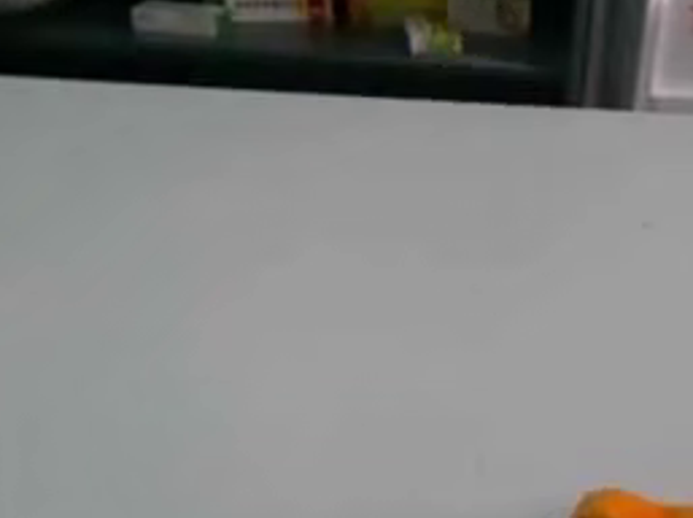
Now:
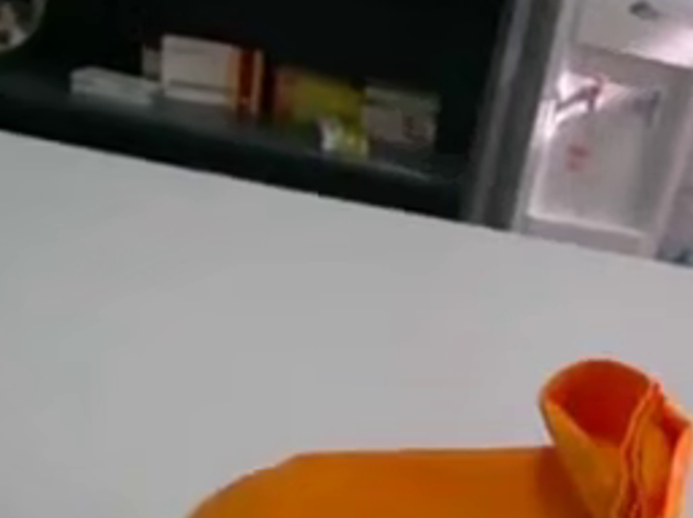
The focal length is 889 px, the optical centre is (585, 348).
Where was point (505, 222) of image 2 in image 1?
[623, 105]
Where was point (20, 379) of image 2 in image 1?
[67, 478]
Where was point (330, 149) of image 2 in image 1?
[418, 53]
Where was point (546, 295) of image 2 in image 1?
out of view
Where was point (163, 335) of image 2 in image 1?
[282, 358]
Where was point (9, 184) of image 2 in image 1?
[34, 147]
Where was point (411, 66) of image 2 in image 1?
out of view
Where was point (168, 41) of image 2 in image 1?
out of view
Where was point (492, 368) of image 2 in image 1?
out of view
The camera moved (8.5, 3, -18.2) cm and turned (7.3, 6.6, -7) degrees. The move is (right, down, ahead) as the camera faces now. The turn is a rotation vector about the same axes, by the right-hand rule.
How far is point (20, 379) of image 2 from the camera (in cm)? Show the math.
Match in image 1: (67, 478)
Lens distortion: small
Corrected for the turn = (67, 478) rotated by (-7.3, -6.6, 7) degrees = (-117, 533)
Disparity in y = 533 - 379 = 154 px
Pixels from centre = 533 - 348 = 185 px
Depth = (focal length · move down - pixels from centre · move ahead) / disparity = (889 · 3 - 185 · (-18.2)) / 154 = (2667 - (-3367)) / 154 = 6034 / 154 = 39.2 cm
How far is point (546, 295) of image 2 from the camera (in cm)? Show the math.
Match in image 1: out of view, so can't triangulate
Estimated depth ≈ 59.5 cm
